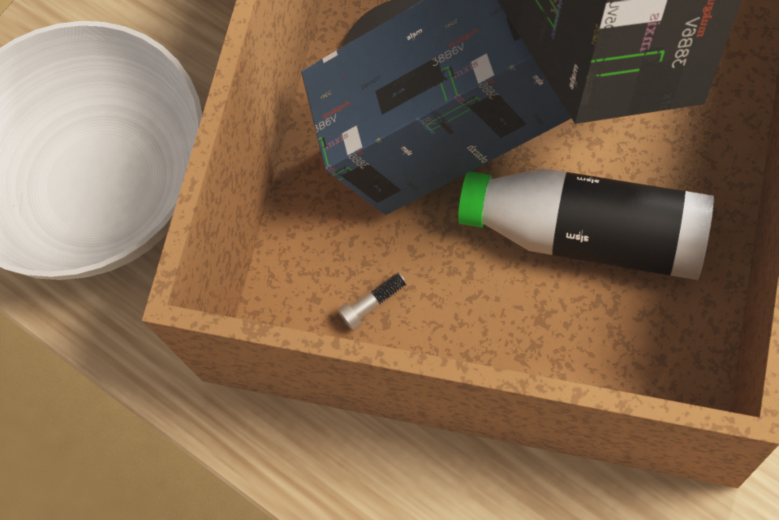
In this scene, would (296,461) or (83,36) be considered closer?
(296,461)

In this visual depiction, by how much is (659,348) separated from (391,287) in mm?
152

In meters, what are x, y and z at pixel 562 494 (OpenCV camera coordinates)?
(0.093, 0.126, 0.677)

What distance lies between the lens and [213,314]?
23.78 inches

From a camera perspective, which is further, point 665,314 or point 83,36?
point 83,36

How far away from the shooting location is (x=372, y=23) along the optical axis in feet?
2.550

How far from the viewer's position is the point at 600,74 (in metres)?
0.564

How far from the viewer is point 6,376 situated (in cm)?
166.3

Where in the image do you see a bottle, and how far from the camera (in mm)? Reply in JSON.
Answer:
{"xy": [593, 218], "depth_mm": 676}

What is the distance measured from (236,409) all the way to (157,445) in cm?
93.5

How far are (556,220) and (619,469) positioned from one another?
5.42 inches

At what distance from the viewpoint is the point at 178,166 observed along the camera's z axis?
751 millimetres

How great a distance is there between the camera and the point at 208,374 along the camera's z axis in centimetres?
69.8

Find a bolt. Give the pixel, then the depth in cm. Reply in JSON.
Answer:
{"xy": [370, 301], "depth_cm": 70.8}

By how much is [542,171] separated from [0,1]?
1.380 meters

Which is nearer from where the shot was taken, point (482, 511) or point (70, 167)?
point (482, 511)

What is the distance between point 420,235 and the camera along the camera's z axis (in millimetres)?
732

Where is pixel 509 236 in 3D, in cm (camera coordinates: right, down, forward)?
(6.6, -1.3, 70.0)

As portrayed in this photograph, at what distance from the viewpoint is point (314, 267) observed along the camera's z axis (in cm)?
73.2
